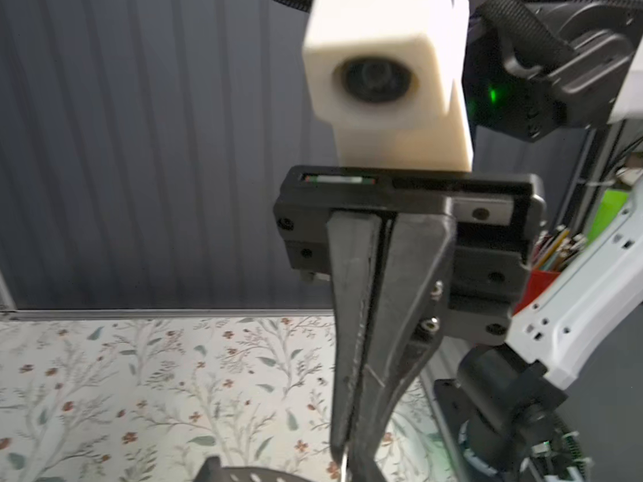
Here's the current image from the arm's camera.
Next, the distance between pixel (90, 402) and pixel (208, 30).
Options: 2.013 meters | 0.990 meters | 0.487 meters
0.487 meters
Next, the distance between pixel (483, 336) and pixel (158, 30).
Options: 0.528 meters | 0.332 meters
0.528 meters
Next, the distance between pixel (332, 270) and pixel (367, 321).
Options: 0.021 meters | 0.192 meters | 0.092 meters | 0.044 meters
0.021 meters
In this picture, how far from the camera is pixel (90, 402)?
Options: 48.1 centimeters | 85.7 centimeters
48.1 centimeters
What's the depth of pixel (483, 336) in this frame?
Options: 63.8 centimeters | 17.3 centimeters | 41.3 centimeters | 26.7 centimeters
17.3 centimeters
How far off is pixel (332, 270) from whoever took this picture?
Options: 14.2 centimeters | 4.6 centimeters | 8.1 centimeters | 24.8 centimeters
14.2 centimeters
